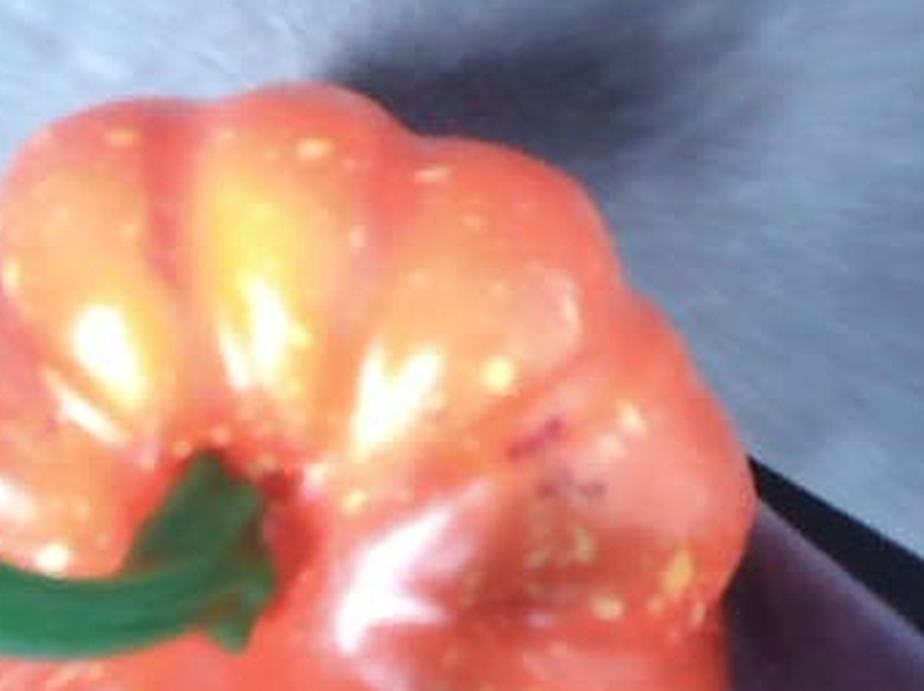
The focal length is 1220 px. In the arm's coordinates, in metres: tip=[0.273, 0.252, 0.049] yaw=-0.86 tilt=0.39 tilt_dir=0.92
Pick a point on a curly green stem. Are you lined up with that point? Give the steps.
Curly green stem: at (88, 586)
Going straight down, the gripper lands at: (283, 457)
Offset right in the image ~ -0.008 m
Offset up in the image ~ 0.002 m
Image right, in the arm's axes = (cos(yaw), sin(yaw)) = (cos(-0.86), sin(-0.86)) = (0.652, -0.758)
Image up, in the arm's axes = (-sin(yaw), cos(yaw)) = (0.758, 0.652)
Move = offset right * image right + offset up * image up = -0.008 * (0.652, -0.758) + 0.002 * (0.758, 0.652) = (-0.004, 0.007) m
New position = tip + move = (0.273, 0.252) + (-0.004, 0.007) = (0.269, 0.259) m
Distance to move = sqrt((-0.004)**2 + 0.007**2) = 0.008 m
Lined up (within 0.02 m)? 0.008 < 0.02, so yes
